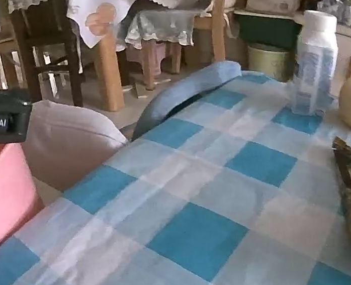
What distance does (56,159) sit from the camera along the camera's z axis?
39.4 cm

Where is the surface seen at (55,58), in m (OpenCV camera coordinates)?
(-0.617, -0.462, 1.504)

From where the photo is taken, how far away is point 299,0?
1.27 meters

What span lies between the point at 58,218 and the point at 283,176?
201mm

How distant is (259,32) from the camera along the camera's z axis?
4.659ft

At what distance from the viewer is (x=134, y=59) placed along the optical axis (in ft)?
5.64

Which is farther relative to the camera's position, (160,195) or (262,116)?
(262,116)

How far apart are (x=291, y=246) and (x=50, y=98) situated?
66.71 inches

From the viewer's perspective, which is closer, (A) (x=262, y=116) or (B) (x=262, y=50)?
(A) (x=262, y=116)

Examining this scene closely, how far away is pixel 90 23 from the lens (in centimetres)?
120.7

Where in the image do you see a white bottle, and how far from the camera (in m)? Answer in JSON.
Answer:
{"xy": [315, 63], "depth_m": 0.334}

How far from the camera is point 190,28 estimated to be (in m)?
1.33

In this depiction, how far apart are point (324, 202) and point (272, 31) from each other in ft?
4.32

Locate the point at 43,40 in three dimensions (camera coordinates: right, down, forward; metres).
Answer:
(-0.619, -0.517, 1.345)

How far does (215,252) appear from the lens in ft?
0.66

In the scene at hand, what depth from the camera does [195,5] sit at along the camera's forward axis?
132.6 centimetres

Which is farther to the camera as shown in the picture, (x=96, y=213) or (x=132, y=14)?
(x=132, y=14)

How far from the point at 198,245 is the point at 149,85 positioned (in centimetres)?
149.1
